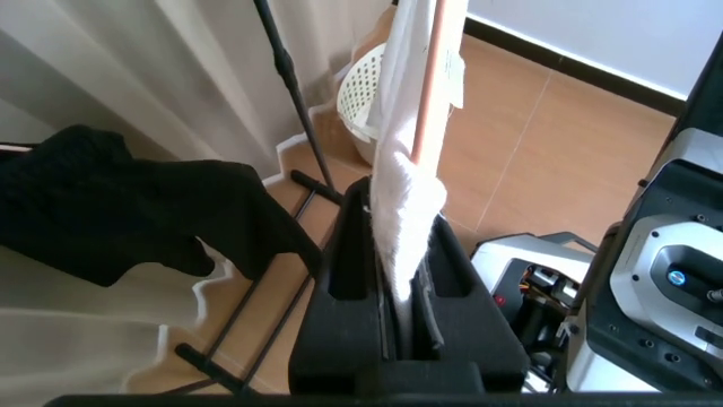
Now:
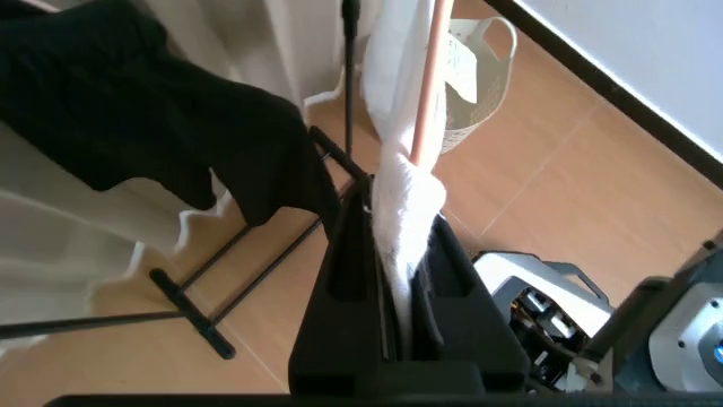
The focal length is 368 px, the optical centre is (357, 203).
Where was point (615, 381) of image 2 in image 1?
[589, 327]
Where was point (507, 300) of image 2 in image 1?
[514, 282]
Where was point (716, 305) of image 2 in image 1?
[657, 235]
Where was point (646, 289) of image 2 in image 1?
[608, 237]
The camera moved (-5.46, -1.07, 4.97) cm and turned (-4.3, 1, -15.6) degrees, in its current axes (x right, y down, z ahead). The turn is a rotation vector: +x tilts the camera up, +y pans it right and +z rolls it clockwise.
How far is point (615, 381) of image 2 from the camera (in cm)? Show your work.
Same point in image 1: (589, 327)
Lens distortion: small
Corrected for the turn = (589, 327) rotated by (4.3, -1, 15.6) degrees = (537, 350)
Parallax in x = 537 − 615 = -78 px
Pixels from centre = 537 − 357 = 180 px
Depth = (focal length × move right − pixels from centre × move ahead) ÷ parallax = (368 × (-5.46) − 180 × 4.97) ÷ (-78) = (-2009.28 − 894.6) ÷ (-78) = -2903.88 ÷ (-78) = 37.2 cm
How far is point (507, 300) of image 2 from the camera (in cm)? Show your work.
Same point in image 1: (514, 282)
Lens distortion: small
Corrected for the turn = (514, 282) rotated by (4.3, -1, 15.6) degrees = (481, 291)
Parallax in x = 481 − 507 = -26 px
Pixels from centre = 481 − 357 = 124 px
Depth = (focal length × move right − pixels from centre × move ahead) ÷ parallax = (368 × (-5.46) − 124 × 4.97) ÷ (-26) = (-2009.28 − 616.28) ÷ (-26) = -2625.56 ÷ (-26) = 101.0 cm
